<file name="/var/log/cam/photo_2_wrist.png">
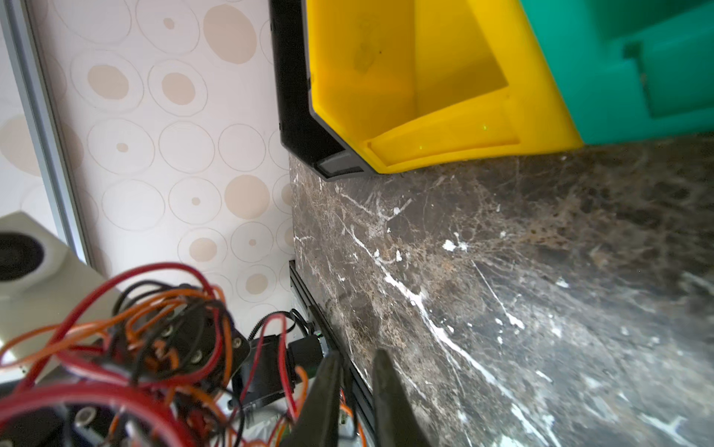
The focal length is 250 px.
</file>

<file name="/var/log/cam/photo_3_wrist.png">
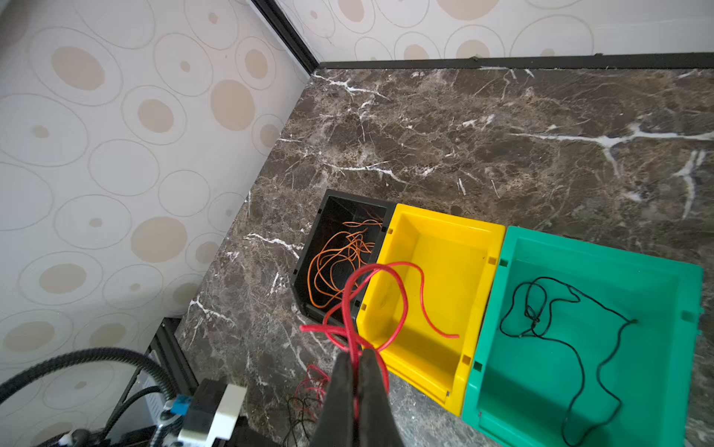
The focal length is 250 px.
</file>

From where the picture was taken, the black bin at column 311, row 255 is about 36.6 cm away.
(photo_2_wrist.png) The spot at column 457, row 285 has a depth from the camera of 17.1 cm.
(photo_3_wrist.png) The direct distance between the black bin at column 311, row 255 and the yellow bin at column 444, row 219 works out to 19.5 cm.
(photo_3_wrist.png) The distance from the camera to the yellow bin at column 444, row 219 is 27.3 cm.
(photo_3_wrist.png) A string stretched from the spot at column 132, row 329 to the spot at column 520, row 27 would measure 94.4 cm.
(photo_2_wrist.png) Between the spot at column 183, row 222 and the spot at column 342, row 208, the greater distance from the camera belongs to the spot at column 183, row 222.
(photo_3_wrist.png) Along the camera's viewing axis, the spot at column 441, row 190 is 37.0 cm out.
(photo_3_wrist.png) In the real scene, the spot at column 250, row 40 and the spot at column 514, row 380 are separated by 76.1 cm, point to point.
